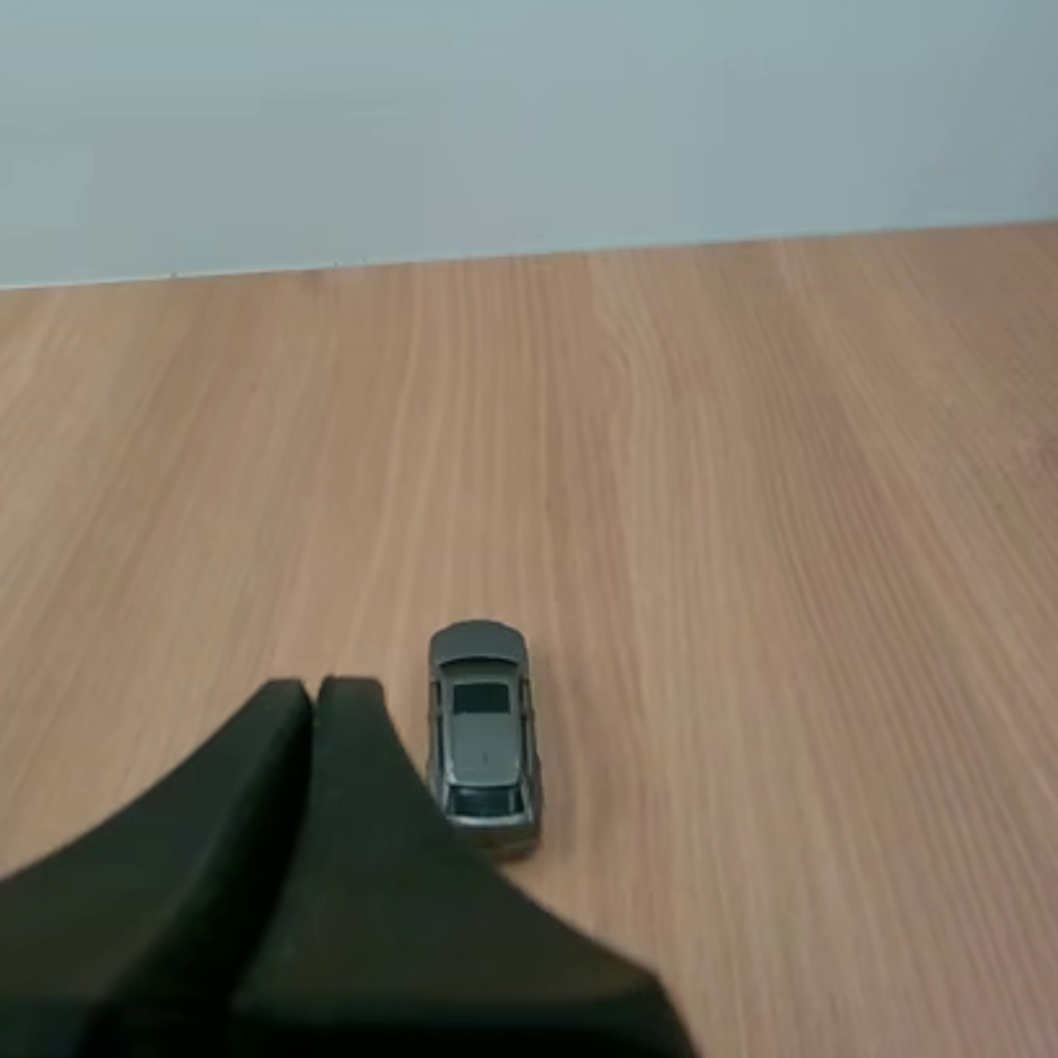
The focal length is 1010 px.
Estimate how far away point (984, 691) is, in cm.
25.5
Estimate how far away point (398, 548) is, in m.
0.32
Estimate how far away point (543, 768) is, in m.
0.25
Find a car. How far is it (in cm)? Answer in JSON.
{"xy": [486, 761], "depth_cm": 22.9}
